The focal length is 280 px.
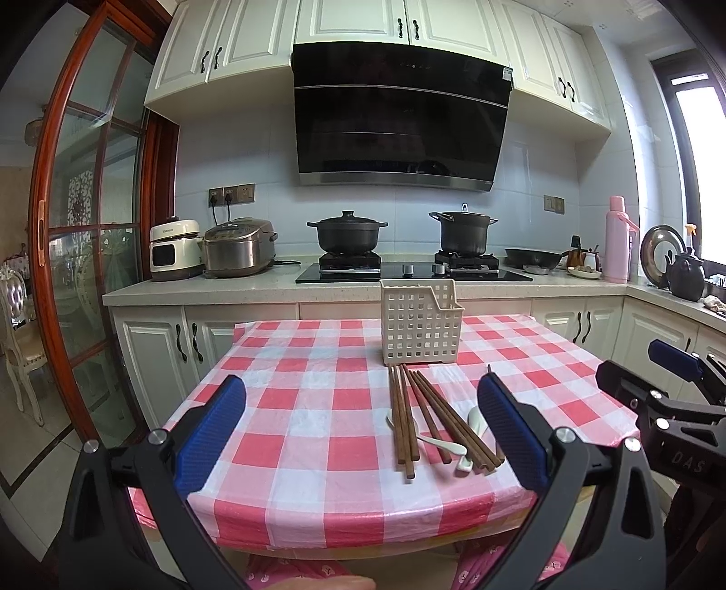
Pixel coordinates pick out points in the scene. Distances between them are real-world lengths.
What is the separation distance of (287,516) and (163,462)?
211 mm

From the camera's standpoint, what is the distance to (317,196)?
1.245 meters

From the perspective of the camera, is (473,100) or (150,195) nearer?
(473,100)

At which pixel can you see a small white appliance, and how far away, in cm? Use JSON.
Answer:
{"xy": [175, 250], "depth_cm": 90.2}

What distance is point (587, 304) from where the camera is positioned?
82.5 cm

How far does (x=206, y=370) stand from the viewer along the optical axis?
31.72 inches

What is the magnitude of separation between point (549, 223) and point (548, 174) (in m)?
0.293

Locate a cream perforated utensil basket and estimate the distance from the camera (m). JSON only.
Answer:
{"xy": [420, 325], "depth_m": 0.486}

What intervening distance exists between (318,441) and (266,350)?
12.21 inches

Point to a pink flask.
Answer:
[617, 241]

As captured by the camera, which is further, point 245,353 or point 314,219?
point 314,219

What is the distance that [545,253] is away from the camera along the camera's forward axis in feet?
3.664

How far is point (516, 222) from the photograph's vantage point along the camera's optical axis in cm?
131.5

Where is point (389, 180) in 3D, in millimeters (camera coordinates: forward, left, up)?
(1162, -120, 522)

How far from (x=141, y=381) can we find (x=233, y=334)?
523mm

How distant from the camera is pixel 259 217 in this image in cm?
125.1

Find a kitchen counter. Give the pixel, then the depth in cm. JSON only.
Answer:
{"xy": [254, 291], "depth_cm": 73.4}

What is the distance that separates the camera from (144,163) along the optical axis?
3.230ft

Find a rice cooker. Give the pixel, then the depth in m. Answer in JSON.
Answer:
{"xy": [238, 248], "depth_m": 0.914}

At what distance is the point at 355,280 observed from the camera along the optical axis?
831 millimetres

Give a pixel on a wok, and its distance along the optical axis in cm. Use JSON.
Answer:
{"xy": [533, 258], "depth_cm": 111.5}

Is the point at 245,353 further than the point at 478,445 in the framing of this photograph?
Yes

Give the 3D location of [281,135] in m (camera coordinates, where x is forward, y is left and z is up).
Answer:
(1.157, 0.392, 0.790)
